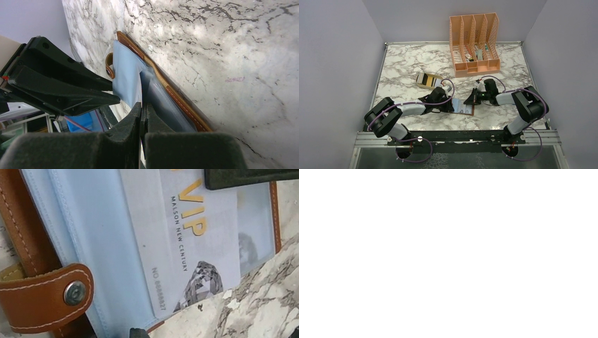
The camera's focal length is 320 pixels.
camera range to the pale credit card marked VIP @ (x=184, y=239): 159 millimeters
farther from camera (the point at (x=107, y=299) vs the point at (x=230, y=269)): The point at (x=230, y=269)
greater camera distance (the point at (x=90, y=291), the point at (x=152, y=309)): The point at (x=152, y=309)
